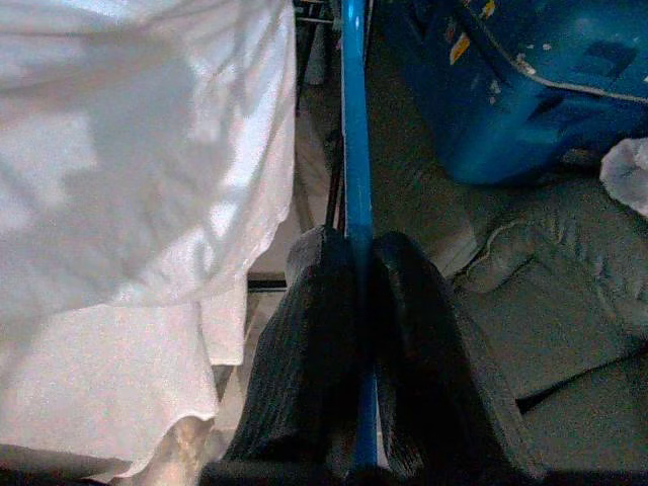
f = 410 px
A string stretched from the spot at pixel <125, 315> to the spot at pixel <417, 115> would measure 53.2 centimeters.
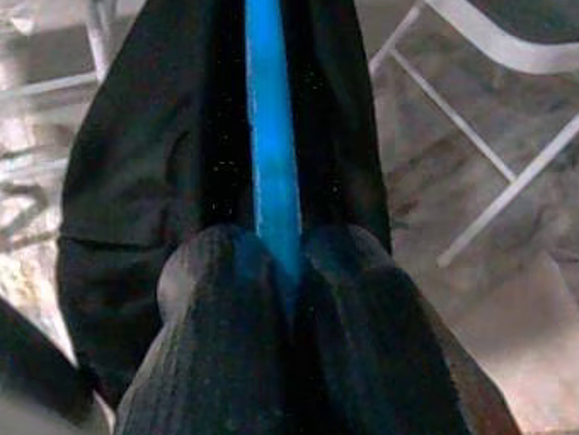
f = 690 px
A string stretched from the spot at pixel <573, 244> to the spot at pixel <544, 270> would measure 8.8 centimeters.
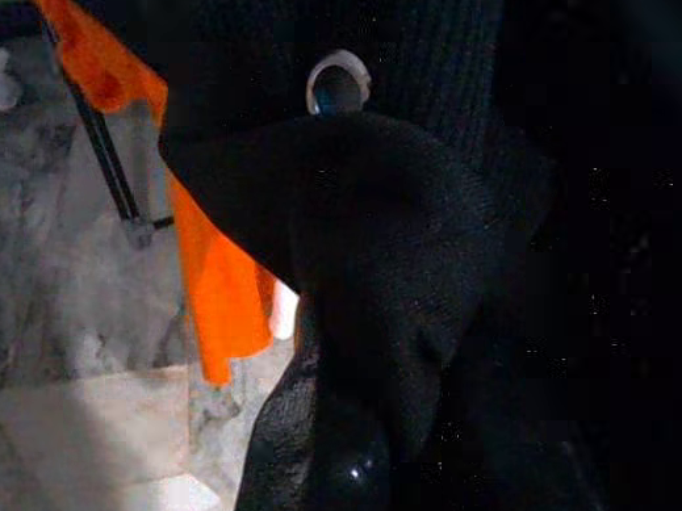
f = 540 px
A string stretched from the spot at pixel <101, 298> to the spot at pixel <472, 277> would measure 106.3 centimeters.
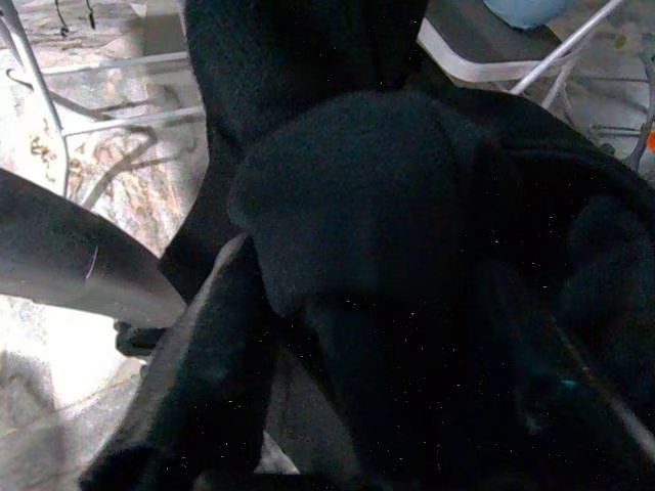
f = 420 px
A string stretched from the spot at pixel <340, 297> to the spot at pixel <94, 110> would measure 132.1 centimeters.
